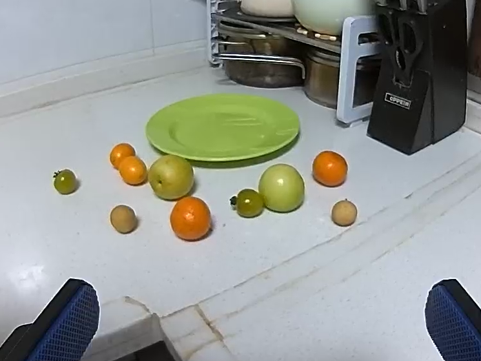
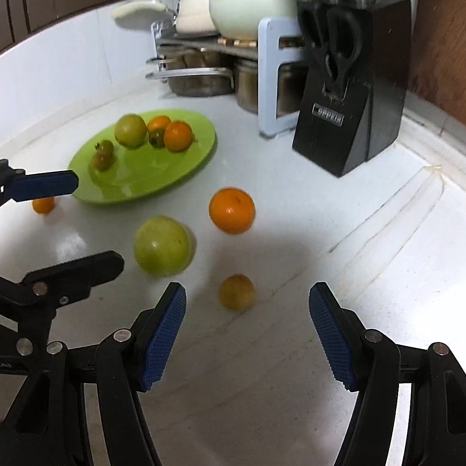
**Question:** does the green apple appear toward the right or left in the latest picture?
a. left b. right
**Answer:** a.

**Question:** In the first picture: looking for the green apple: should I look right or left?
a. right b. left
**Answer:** b.

